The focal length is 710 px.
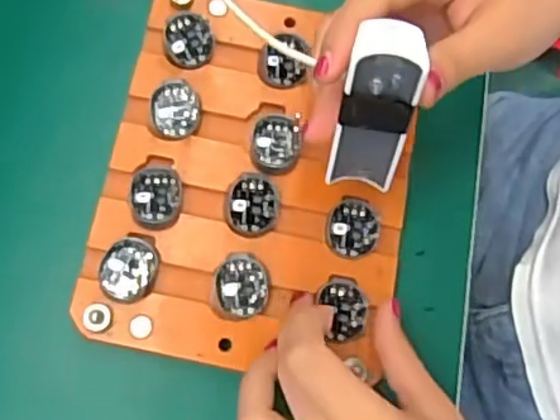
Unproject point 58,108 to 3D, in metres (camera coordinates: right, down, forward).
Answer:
(-0.124, -0.057, 0.390)

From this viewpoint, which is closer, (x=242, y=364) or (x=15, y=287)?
(x=242, y=364)

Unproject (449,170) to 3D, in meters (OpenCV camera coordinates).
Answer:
(0.089, -0.022, 0.380)

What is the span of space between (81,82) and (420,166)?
193mm

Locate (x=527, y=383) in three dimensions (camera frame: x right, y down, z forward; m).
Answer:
(0.137, 0.095, 0.415)

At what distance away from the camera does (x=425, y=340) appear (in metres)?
0.366

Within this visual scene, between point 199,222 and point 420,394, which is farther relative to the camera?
point 199,222

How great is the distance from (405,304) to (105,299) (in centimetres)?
14.9

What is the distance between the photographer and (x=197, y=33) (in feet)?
1.198

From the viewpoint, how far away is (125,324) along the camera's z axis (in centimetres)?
33.9

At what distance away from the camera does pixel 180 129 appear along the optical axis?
358 millimetres

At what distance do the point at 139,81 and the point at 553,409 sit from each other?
0.282 m

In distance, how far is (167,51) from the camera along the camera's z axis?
365 millimetres

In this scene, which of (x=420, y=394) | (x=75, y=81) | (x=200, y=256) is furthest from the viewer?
(x=75, y=81)

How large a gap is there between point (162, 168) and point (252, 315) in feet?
0.276

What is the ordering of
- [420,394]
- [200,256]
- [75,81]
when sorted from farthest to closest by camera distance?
[75,81] > [200,256] > [420,394]

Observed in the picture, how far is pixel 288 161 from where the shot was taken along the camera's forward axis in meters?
0.352

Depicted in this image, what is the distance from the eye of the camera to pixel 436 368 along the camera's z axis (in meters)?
0.363

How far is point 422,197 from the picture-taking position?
37.8 centimetres

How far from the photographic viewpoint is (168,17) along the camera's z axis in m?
0.367

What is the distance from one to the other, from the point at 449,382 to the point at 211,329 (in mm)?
118

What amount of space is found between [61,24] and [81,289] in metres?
0.158

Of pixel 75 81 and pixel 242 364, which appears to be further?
pixel 75 81
